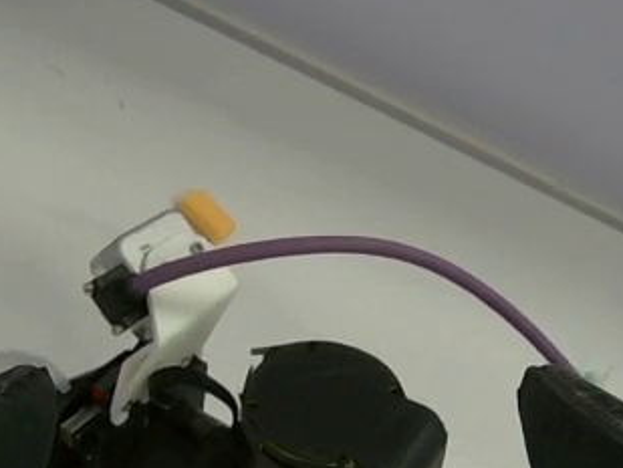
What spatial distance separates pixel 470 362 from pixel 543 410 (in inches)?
19.12

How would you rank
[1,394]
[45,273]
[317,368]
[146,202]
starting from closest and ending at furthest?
1. [1,394]
2. [317,368]
3. [45,273]
4. [146,202]

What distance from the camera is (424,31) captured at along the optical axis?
731mm

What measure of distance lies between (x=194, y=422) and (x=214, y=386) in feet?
0.063

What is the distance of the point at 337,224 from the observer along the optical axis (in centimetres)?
63.7

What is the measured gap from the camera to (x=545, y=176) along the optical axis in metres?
0.820

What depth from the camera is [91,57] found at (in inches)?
24.73

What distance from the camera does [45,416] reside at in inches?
5.74

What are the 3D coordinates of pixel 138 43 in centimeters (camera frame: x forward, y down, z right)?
(65.9, -15.5, -14.2)

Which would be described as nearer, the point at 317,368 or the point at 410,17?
the point at 317,368

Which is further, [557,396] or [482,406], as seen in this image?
[482,406]

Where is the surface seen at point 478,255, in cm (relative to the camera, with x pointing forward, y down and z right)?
(68.9, 1.9, 14.6)

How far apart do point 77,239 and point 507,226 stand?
0.392 metres

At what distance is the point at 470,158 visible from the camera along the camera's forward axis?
0.763 m

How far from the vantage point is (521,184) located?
77.4 cm

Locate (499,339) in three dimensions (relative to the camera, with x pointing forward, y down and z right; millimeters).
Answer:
(638, 87, 153)

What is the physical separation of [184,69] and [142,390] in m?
0.394

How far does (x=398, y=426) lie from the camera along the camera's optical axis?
26.2cm

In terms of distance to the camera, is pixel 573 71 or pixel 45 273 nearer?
pixel 45 273

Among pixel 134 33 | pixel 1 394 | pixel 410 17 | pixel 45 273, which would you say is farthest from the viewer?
pixel 410 17

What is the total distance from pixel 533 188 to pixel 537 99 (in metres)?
0.085

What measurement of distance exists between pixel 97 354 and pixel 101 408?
6.68 inches

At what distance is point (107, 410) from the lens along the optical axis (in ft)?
1.051
